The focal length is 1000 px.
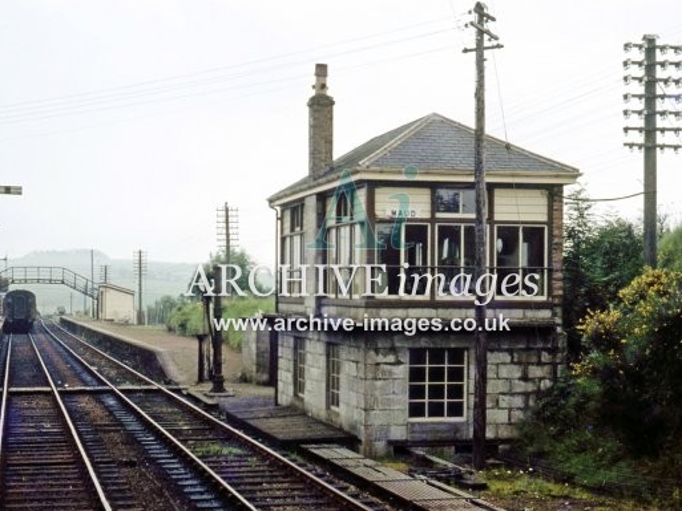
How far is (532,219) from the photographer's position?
19.4 metres

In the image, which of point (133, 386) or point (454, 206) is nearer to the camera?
point (454, 206)

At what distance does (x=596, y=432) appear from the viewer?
1695 centimetres

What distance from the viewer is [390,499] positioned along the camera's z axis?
547 inches

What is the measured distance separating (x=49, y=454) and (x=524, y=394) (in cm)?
880

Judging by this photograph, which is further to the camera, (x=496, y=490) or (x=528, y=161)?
(x=528, y=161)

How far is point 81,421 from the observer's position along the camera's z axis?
2266cm

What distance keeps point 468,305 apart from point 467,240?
4.12 feet

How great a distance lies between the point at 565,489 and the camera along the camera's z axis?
15335 millimetres

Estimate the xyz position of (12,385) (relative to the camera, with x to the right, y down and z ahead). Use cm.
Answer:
(-1035, 411, 3175)

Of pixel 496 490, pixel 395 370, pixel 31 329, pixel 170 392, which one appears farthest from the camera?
pixel 31 329

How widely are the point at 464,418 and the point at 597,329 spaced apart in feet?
10.4

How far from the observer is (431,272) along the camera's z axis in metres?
19.1

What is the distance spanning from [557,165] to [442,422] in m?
5.52

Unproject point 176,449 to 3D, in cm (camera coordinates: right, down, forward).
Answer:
(-301, 354, 1833)

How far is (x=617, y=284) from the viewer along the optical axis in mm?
22913

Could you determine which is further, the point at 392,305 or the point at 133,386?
the point at 133,386

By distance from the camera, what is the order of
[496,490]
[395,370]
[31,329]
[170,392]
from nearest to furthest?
[496,490] → [395,370] → [170,392] → [31,329]

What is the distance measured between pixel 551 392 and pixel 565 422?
1.02 m

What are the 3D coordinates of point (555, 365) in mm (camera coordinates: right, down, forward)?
(4130, 2129, 19236)

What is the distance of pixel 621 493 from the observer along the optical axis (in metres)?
14.9

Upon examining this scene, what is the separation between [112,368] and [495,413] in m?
23.8

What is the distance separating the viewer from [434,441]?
737 inches
